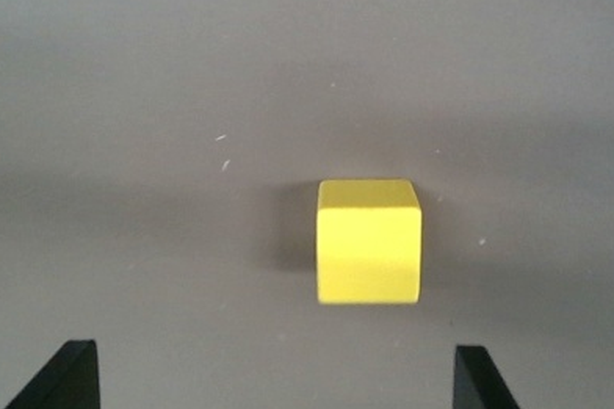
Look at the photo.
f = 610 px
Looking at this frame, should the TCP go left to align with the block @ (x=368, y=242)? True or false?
False

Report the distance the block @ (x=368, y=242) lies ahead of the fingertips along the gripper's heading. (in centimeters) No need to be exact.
12 centimeters

